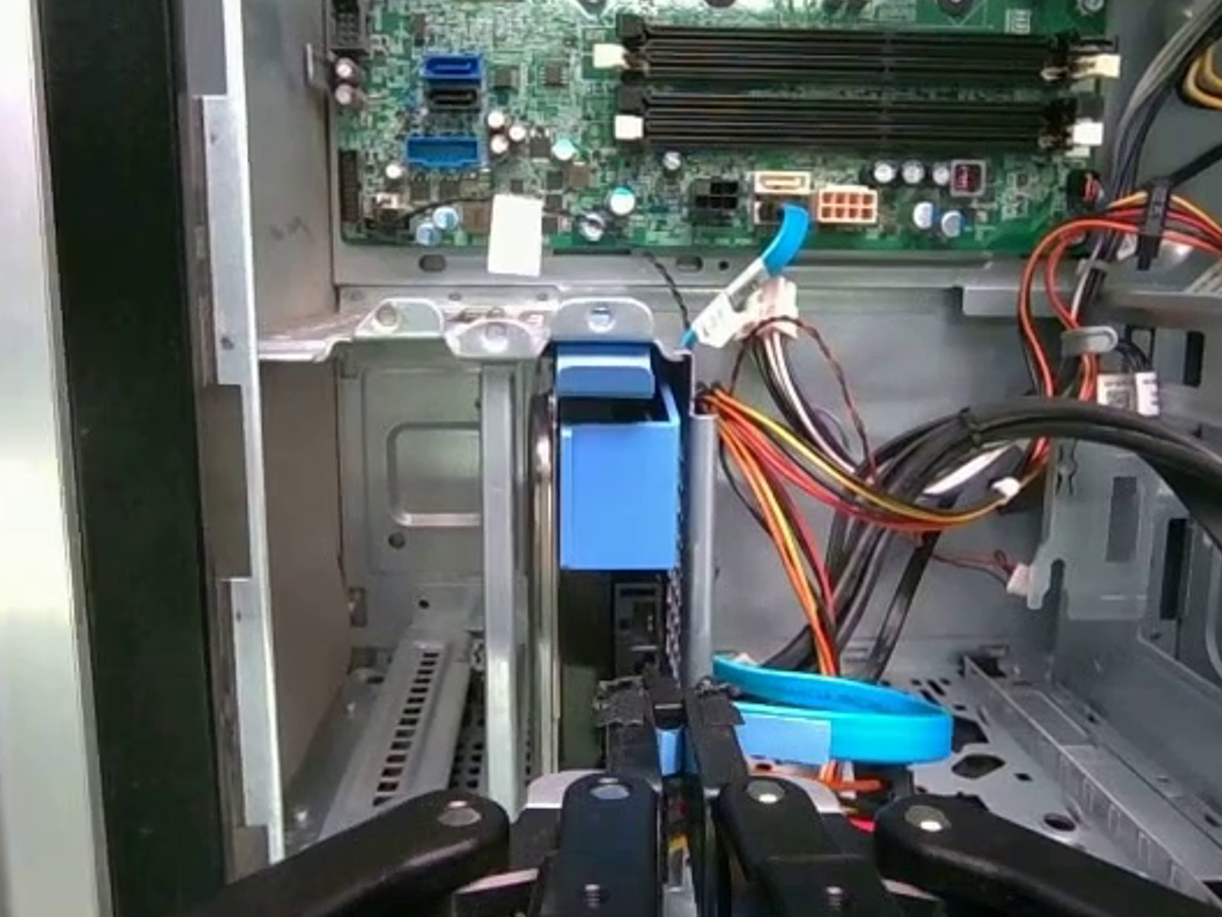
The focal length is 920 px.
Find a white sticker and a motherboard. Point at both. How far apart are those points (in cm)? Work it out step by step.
White sticker: pixel (514, 239), depth ≈ 24.0 cm
Motherboard: pixel (663, 35), depth ≈ 28.0 cm
Difference in the image plane ≈ 8.1 cm
Depth difference = 28.0 - 24.0 = 4.0 cm
Straight-line distance = √(difference in the image plane² + depth difference²) = √(8.1² + 4.0²) = 9.0 cm
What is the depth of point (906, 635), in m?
0.331
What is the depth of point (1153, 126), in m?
0.304
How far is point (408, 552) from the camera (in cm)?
31.8
